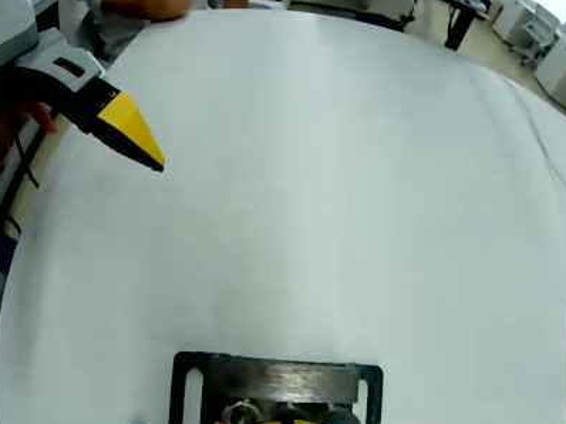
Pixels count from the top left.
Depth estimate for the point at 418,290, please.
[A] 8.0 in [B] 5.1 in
A
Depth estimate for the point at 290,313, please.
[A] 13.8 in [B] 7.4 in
B
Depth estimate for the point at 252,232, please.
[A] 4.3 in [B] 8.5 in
B
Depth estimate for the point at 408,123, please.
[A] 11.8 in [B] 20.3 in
A
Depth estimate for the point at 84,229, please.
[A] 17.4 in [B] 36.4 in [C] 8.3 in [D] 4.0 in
C
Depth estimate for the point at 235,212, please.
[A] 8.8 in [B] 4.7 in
A
